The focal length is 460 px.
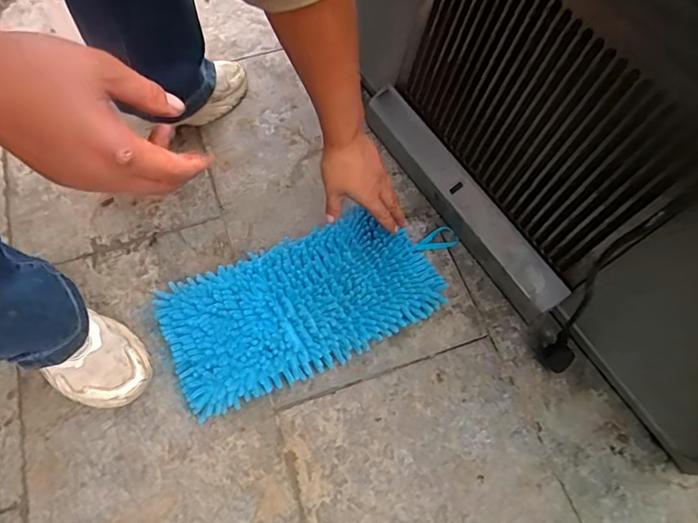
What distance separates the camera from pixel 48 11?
0.87 m

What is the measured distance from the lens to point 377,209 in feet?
1.79

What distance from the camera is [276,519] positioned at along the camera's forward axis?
53.8cm

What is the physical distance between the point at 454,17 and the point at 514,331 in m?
0.41

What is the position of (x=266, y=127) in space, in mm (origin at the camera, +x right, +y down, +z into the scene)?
(-135, -218, 747)

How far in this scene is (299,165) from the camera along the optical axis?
719mm

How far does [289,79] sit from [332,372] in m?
0.50

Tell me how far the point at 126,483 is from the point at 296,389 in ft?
0.74

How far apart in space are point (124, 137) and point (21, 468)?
0.52 metres

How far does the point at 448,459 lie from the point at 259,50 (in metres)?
0.73

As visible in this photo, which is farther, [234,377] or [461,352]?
[461,352]

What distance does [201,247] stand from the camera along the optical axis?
26.29 inches

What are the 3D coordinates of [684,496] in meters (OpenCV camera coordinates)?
(0.419, 0.295, 0.573)

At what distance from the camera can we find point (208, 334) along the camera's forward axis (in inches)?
22.75

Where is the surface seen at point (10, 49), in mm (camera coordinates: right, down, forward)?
(-163, -102, 221)

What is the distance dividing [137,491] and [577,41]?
0.68 metres

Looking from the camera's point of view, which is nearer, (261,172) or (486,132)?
(486,132)

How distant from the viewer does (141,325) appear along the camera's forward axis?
618mm

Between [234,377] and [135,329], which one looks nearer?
[234,377]

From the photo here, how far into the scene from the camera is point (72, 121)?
236 mm

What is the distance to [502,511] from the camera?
549mm
